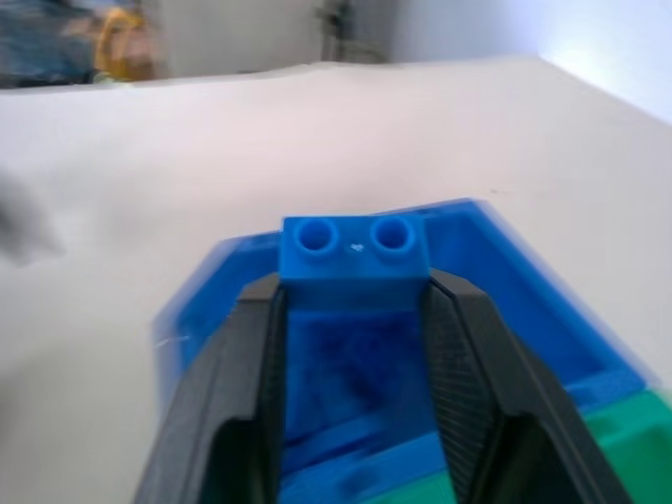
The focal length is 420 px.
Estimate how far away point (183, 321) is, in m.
0.202
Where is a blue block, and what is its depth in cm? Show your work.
Position in the image: (341, 263)
Endpoints: (279, 264), (427, 262)
Apparent size = sqrt((427 - 279)**2 + (264 - 262)**2) = 148 px
True size ~ 3.2 cm
Depth = focal length * true size / apparent size = 420 * 3.2 / 148 = 9.1 cm
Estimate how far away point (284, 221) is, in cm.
9.3
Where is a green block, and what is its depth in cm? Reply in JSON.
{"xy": [631, 429], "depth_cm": 14.7}
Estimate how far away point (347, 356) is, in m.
0.222
